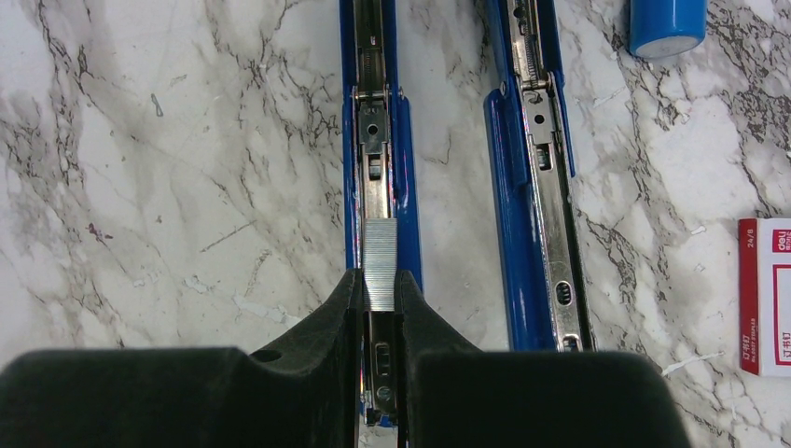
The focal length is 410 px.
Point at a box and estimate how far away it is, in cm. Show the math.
Position in the image: (765, 233)
Edge pixels: (764, 219), (764, 375)
Apparent size = 375 - 219 = 156 px
True size ~ 6.7 cm
Depth = focal length * true size / apparent size = 410 * 6.7 / 156 = 17.6 cm
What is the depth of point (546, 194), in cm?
16.4
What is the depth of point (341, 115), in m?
0.18
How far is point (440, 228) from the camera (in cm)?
19.2
